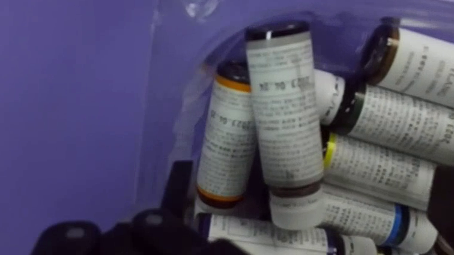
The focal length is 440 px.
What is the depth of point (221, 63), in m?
0.179
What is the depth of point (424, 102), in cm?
17.4
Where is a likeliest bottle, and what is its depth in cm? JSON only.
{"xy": [415, 64], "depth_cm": 16.2}
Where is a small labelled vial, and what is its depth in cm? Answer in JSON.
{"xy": [362, 215], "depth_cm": 18.7}
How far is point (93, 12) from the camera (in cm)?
19.1
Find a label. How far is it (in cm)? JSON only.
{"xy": [407, 124], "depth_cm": 17.2}
